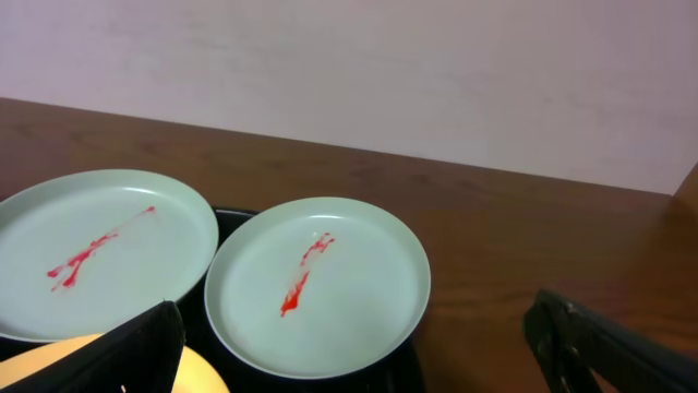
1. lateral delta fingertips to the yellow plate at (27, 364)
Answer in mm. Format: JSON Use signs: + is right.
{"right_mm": -193}
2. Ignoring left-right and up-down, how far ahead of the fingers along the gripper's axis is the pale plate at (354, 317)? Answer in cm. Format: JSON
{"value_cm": 13.9}
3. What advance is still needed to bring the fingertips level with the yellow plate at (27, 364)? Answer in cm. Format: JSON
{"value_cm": 7.8}
